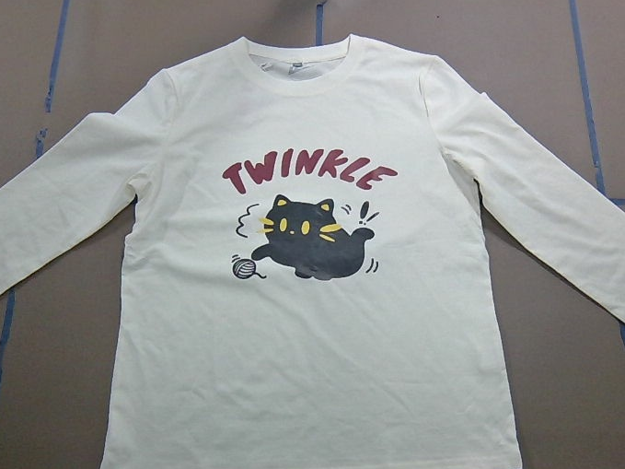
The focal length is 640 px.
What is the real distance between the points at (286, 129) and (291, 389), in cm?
38.1
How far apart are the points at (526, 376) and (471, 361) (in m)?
0.07
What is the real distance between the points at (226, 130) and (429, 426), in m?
0.50
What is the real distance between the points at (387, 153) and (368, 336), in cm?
27.3
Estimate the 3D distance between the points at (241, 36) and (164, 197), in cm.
30.2
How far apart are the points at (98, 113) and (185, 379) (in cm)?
41.6
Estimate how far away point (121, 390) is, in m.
0.80
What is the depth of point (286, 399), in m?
0.80
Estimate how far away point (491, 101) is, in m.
0.96
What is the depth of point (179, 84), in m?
0.96
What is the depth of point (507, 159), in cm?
92.6
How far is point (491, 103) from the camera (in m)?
0.96
